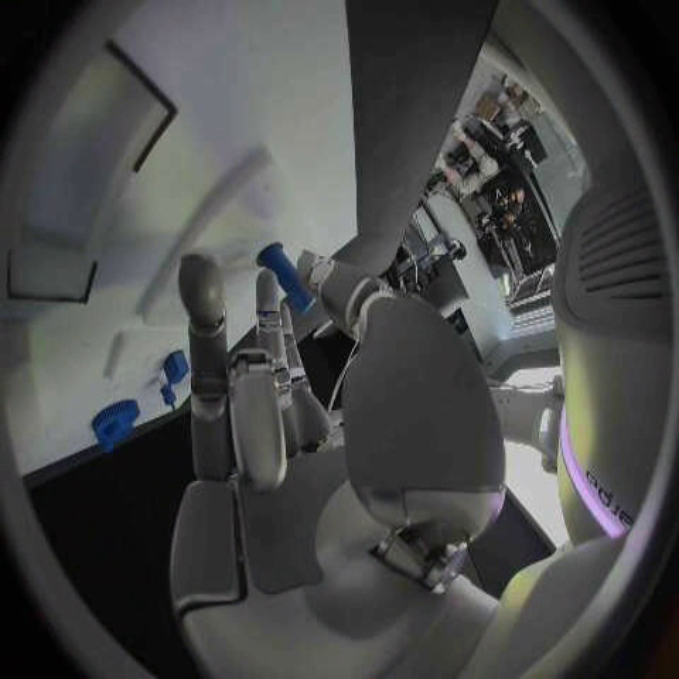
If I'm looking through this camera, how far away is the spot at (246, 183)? 7.7 centimeters
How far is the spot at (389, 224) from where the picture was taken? 27.5 centimeters
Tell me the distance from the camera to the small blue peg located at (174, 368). 13.2 centimeters
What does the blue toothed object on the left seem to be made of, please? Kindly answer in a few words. Blue plastic
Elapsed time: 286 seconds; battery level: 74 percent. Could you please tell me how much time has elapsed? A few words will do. 286 seconds
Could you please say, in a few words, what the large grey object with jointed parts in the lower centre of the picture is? A robotic hand
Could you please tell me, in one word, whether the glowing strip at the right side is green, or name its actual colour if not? Purple
